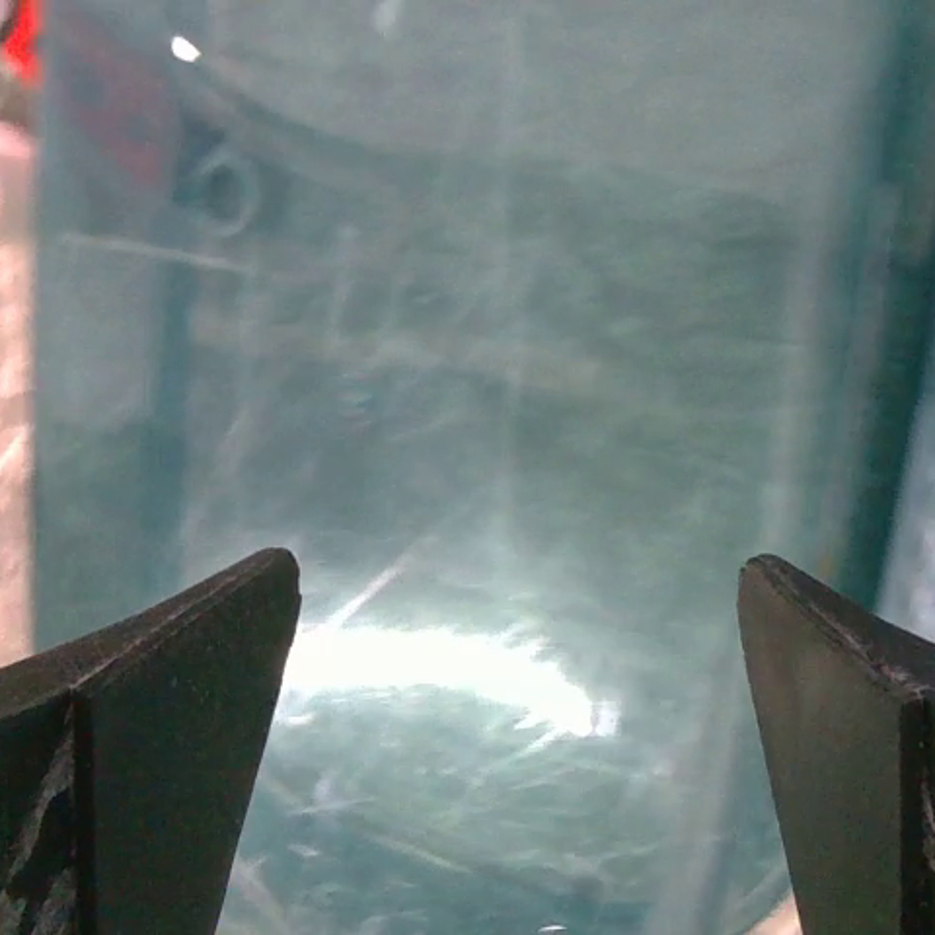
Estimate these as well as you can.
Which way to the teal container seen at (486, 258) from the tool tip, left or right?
Confirmed: left.
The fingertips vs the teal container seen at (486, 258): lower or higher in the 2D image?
The fingertips are lower in the 2D image.
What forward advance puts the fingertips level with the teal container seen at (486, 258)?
14.6 centimeters ahead.
